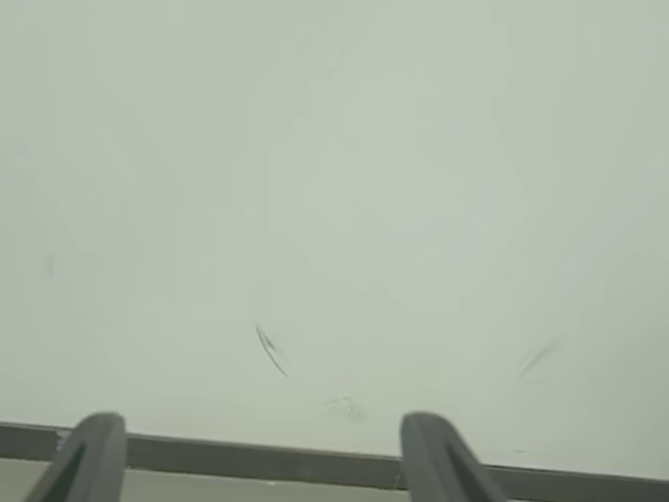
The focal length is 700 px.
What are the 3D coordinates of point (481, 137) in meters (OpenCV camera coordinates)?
(0.106, -0.081, 0.532)

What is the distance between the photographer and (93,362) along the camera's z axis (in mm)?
621

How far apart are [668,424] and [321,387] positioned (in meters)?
0.348

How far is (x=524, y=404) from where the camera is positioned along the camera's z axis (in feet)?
2.216

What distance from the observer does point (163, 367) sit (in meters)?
0.627

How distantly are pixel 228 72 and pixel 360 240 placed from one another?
16.7 centimetres

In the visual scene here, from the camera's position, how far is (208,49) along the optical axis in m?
0.485

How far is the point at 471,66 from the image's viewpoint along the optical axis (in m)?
0.503

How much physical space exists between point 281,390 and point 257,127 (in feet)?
0.850

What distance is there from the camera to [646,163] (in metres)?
0.549

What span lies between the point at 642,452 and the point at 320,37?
53.2 cm

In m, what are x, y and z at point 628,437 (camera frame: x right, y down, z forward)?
(0.294, 0.188, 0.705)

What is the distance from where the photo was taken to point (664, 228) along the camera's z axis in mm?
579

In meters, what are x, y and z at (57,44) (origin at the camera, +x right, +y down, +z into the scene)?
(-0.189, -0.140, 0.476)

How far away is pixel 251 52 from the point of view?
1.603ft

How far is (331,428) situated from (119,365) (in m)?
0.217

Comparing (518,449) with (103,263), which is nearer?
(103,263)

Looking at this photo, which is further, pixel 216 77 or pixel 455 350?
pixel 455 350

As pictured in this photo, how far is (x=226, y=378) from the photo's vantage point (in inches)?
25.15

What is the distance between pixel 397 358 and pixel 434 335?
0.041 m

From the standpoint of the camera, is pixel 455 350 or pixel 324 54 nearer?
pixel 324 54
